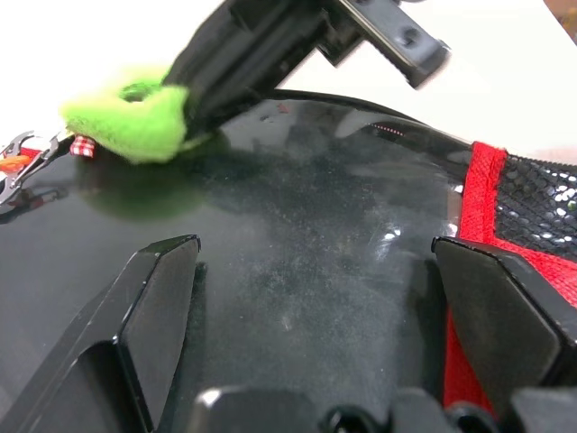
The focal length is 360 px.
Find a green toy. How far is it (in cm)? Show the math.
Position in the image: (132, 117)
Endpoints: (95, 141), (187, 95)
Apparent span = sqrt((187 - 95)^2 + (141 - 95)^2) = 103 px
True span ≈ 3.8 cm
Depth = focal length * true span / apparent span = 360 * 3.8 / 103 = 13.3 cm
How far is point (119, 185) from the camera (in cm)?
13.9
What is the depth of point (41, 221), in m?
0.13
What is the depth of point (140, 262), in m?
0.08
